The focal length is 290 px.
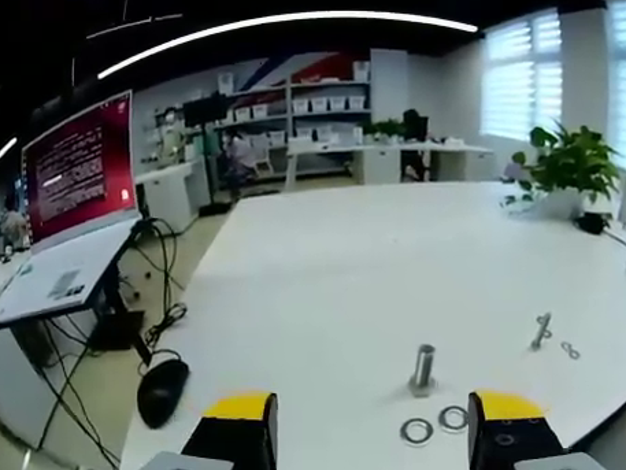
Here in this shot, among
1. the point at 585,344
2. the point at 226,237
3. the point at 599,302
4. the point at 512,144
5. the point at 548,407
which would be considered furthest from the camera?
the point at 512,144

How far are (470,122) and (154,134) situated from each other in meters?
5.815

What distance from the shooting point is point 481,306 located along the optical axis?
0.418 metres

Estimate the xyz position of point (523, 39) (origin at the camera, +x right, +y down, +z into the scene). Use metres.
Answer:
(2.485, -2.686, 2.352)

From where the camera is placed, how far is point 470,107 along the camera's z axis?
4020 millimetres

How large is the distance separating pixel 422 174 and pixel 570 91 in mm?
2487

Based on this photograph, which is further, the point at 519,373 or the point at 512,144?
the point at 512,144

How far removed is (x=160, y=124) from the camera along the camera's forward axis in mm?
5055

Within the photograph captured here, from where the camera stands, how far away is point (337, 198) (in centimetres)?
111.4

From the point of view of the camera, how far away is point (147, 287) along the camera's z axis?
7.719 ft

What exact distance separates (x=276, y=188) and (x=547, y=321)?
423.6 centimetres

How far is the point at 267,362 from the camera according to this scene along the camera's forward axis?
376mm

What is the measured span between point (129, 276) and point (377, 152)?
2.989m

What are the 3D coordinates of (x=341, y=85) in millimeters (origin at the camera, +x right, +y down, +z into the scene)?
(444, -2957, 5188)

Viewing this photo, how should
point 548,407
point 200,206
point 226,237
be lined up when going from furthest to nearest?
point 200,206, point 226,237, point 548,407

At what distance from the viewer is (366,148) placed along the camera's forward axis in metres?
3.086

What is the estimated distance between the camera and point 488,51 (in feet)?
10.589

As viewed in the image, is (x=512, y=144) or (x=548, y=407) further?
(x=512, y=144)

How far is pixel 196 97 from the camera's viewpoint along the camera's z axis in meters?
5.225

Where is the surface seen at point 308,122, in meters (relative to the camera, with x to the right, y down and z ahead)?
(-0.143, -2.170, 5.346)

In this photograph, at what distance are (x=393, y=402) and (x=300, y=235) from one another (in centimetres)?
55.6

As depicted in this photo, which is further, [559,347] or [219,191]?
[219,191]

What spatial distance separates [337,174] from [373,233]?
4.498m
